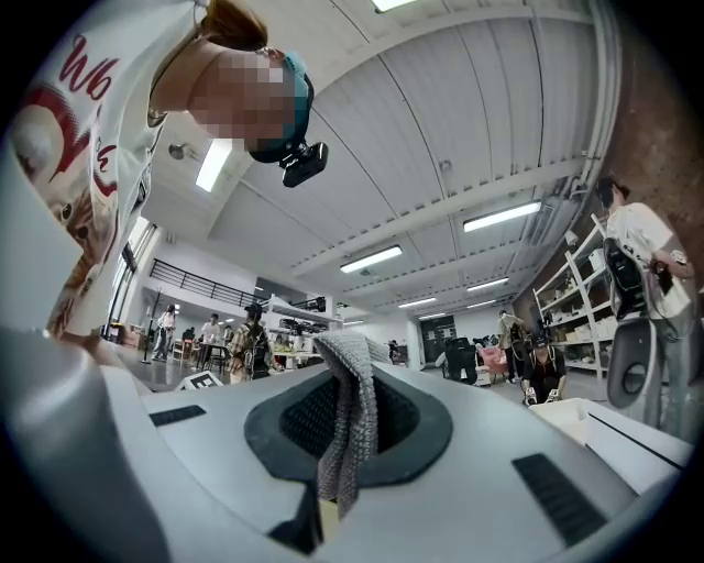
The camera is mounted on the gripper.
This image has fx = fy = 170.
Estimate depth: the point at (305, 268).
3.64 m
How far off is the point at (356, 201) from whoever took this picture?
2.21 m
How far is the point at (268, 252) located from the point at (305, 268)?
0.86 m
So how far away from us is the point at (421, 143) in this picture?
1.43 m
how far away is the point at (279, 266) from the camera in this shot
3.82 m
